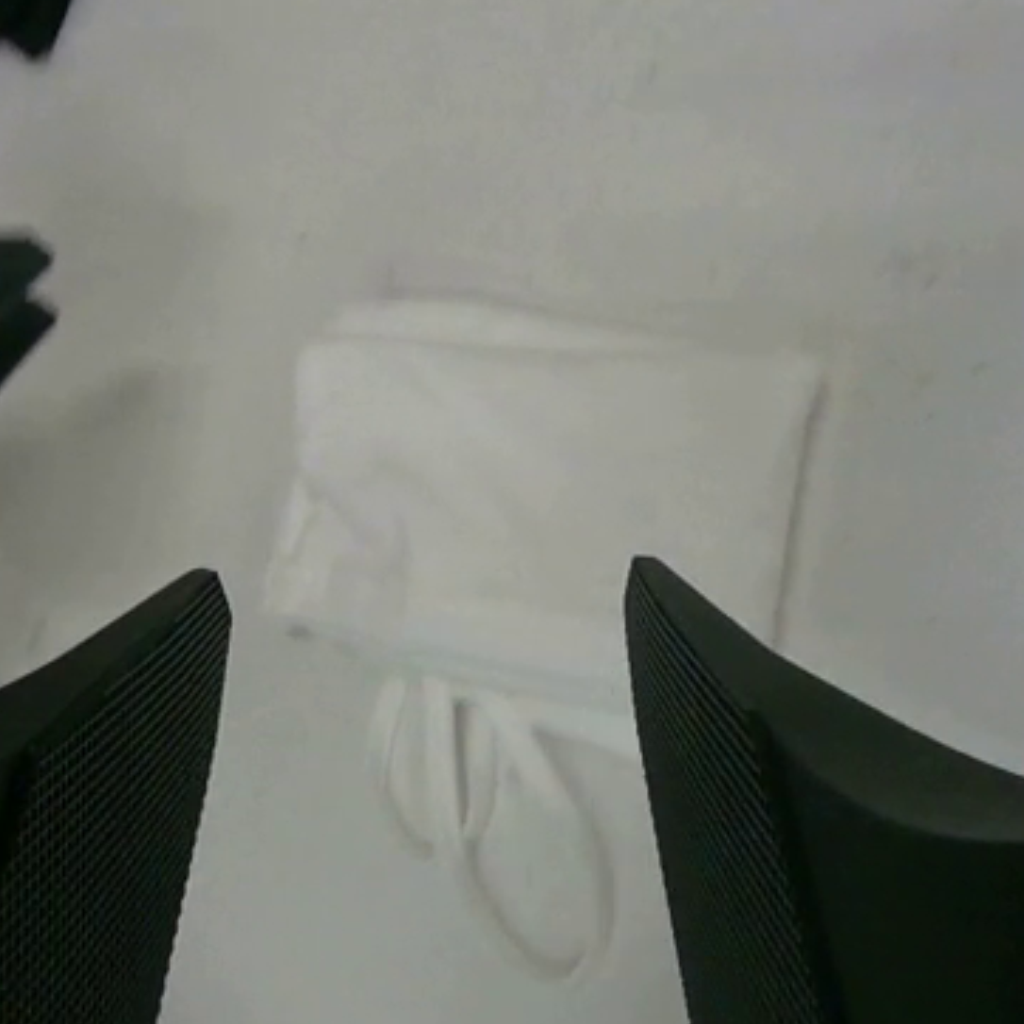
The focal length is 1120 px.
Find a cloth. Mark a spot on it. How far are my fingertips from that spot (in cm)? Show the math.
Where the fingertips would meet: at (423, 590), depth ≈ 14.9 cm
Cloth: at (496, 456), depth ≈ 32.8 cm
Ahead = object depth - fingertip depth = 32.8 - 14.9 = 17.9 cm
Right of the fingertips ≈ 1.5 cm
Down from the fingertips ≈ -1.6 cm
Straight-line distance = √(ahead² + right² + down²) = √(17.9² + 1.5² + (-1.6)²) = 18.0 cm
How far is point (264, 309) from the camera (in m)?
0.42
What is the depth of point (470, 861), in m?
0.30
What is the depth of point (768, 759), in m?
0.08
